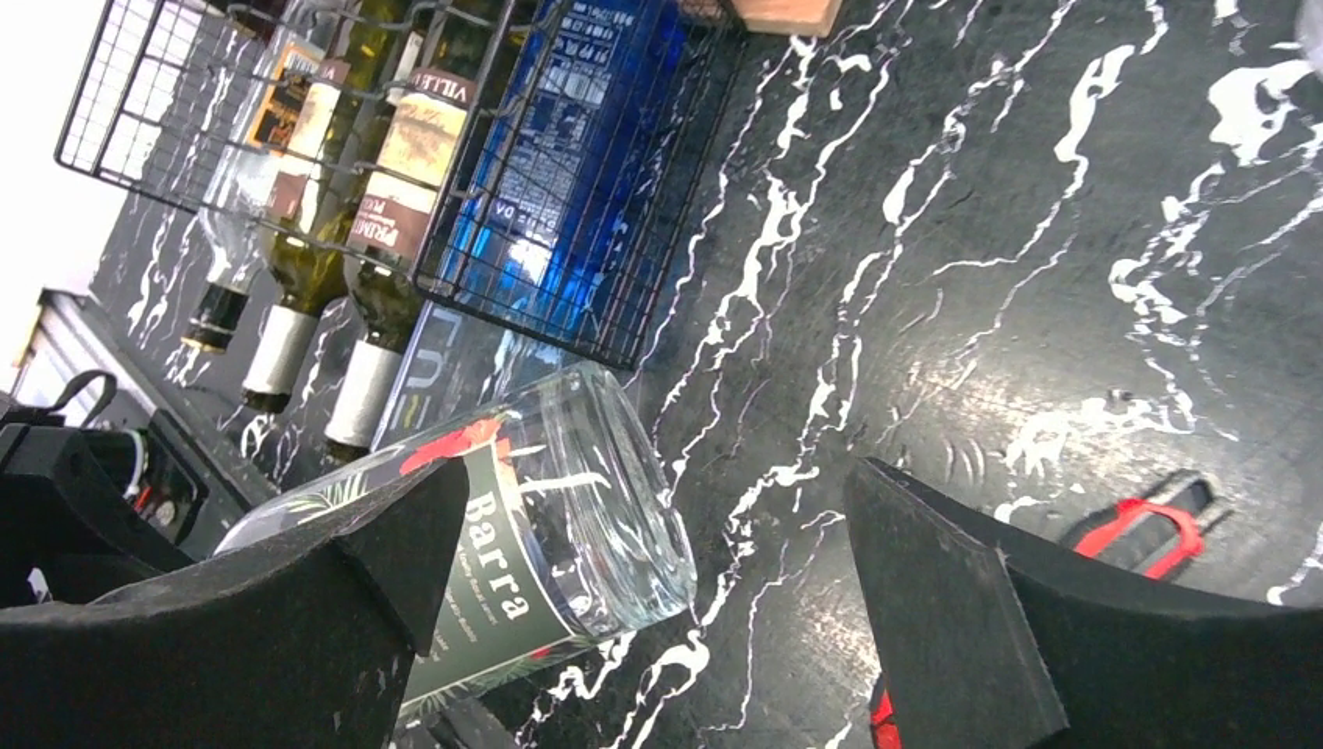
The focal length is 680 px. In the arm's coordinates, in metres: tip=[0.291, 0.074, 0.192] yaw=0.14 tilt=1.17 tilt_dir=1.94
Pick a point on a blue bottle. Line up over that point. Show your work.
Blue bottle: pixel (531, 261)
Where the gripper would land: (841, 506)
Gap right in the picture: about -0.121 m
Gap up in the picture: about 0.115 m
Picture right, in the arm's axes = (cos(yaw), sin(yaw)) = (cos(0.14), sin(0.14)) = (0.990, 0.140)
Picture up, in the arm's axes = (-sin(yaw), cos(yaw)) = (-0.140, 0.990)
Move = gap right * picture right + gap up * picture up = -0.121 * (0.990, 0.140) + 0.115 * (-0.140, 0.990) = (-0.136, 0.097) m
New position = tip + move = (0.291, 0.074) + (-0.136, 0.097) = (0.155, 0.171) m
Length of the move = sqrt((-0.136)^2 + 0.097^2) = 0.167 m
Lined up to begin with (within 0.02 m)? 0.167 >= 0.02, so no
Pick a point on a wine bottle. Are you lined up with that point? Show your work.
Wine bottle: pixel (420, 147)
Where the gripper would land: (841, 506)
Gap right in the picture: about -0.191 m
Gap up in the picture: about 0.192 m
Picture right, in the arm's axes = (cos(yaw), sin(yaw)) = (cos(0.14), sin(0.14)) = (0.990, 0.140)
Picture up, in the arm's axes = (-sin(yaw), cos(yaw)) = (-0.140, 0.990)
Move = gap right * picture right + gap up * picture up = -0.191 * (0.990, 0.140) + 0.192 * (-0.140, 0.990) = (-0.216, 0.163) m
New position = tip + move = (0.291, 0.074) + (-0.216, 0.163) = (0.075, 0.237) m
Length of the move = sqrt((-0.216)^2 + 0.163^2) = 0.271 m
Lined up (within 0.02 m)? 0.271 >= 0.02, so no
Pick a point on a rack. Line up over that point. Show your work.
Rack: pixel (557, 217)
Where the gripper would land: (841, 506)
Gap right in the picture: about -0.108 m
Gap up in the picture: about 0.135 m
Picture right, in the arm's axes = (cos(yaw), sin(yaw)) = (cos(0.14), sin(0.14)) = (0.990, 0.140)
Picture up, in the arm's axes = (-sin(yaw), cos(yaw)) = (-0.140, 0.990)
Move = gap right * picture right + gap up * picture up = -0.108 * (0.990, 0.140) + 0.135 * (-0.140, 0.990) = (-0.126, 0.119) m
New position = tip + move = (0.291, 0.074) + (-0.126, 0.119) = (0.165, 0.193) m
Length of the move = sqrt((-0.126)^2 + 0.119^2) = 0.173 m
Lined up to begin with (within 0.02 m)? 0.173 >= 0.02, so no
